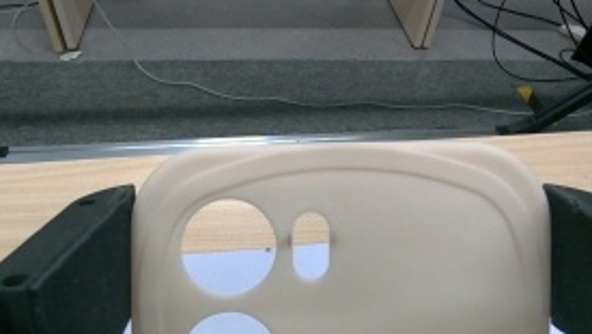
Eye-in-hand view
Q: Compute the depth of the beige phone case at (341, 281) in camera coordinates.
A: About 90 mm
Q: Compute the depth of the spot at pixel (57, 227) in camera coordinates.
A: About 78 mm
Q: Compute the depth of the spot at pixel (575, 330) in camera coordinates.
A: About 86 mm
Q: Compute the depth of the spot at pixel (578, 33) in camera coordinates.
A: About 1630 mm
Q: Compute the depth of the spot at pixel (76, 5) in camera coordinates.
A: About 1507 mm
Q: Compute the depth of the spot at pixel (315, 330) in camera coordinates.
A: About 90 mm
